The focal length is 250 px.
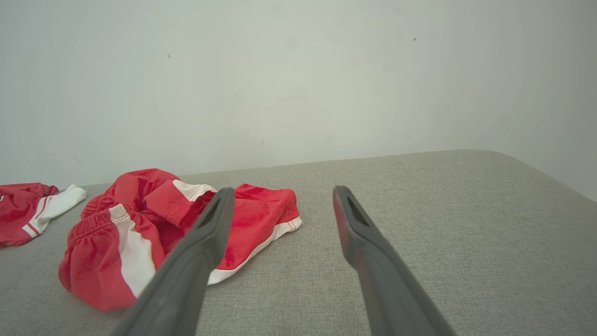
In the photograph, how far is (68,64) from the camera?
62.8 cm

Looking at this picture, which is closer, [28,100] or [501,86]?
[501,86]

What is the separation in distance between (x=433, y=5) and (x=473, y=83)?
0.20m

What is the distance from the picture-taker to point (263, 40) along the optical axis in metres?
0.58

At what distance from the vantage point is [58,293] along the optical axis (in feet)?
0.80

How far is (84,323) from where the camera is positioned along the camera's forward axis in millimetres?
211

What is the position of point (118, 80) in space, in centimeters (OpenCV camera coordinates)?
(-47.0, -23.0, 63.6)

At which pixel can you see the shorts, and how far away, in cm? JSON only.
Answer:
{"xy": [96, 259], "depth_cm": 22.3}

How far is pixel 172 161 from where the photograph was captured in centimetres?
71.0

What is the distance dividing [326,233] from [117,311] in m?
0.23

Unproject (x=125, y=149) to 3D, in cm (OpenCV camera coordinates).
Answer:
(-50.8, -5.4, 70.6)

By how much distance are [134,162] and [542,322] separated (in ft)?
2.90

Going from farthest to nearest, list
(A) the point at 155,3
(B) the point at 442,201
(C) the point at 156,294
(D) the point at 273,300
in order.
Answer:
1. (A) the point at 155,3
2. (B) the point at 442,201
3. (D) the point at 273,300
4. (C) the point at 156,294

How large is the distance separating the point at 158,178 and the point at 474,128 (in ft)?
2.32

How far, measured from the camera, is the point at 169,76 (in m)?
0.62

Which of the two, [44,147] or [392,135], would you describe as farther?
[44,147]

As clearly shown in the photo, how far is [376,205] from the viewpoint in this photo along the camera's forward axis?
31.9 cm

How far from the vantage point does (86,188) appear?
1.717 ft
